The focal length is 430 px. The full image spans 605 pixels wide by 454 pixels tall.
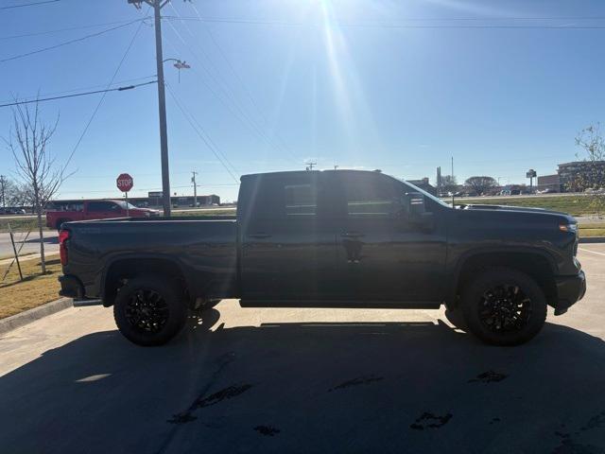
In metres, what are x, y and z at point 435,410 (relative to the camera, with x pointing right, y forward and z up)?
(1.06, 3.46, -1.46)

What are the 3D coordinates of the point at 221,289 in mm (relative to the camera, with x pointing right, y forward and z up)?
(-950, 5082, -739)

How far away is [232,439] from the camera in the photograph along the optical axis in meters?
3.12

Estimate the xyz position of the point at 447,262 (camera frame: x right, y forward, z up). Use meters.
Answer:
(1.58, 4.71, -0.39)

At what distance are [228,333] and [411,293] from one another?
7.86 ft

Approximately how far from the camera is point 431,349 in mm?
4781

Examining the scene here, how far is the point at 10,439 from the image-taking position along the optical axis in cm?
322

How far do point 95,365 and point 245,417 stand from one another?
214cm

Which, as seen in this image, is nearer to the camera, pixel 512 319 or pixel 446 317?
pixel 512 319

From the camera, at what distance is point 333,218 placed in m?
4.97

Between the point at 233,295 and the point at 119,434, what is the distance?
6.88 ft

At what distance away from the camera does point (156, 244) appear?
5.07 m

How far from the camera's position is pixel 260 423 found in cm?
332

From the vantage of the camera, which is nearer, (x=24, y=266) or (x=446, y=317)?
(x=446, y=317)

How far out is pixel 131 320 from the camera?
512 centimetres

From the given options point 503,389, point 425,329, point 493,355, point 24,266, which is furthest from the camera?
point 24,266

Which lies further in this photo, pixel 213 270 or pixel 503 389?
pixel 213 270

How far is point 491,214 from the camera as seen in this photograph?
15.6 ft

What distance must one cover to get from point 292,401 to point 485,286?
8.03ft

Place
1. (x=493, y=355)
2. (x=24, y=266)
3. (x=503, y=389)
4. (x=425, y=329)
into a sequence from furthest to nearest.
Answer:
(x=24, y=266) > (x=425, y=329) > (x=493, y=355) > (x=503, y=389)

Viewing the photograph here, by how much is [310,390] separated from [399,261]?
1.73 meters

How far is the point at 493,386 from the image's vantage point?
3838 millimetres

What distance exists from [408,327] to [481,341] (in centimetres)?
98
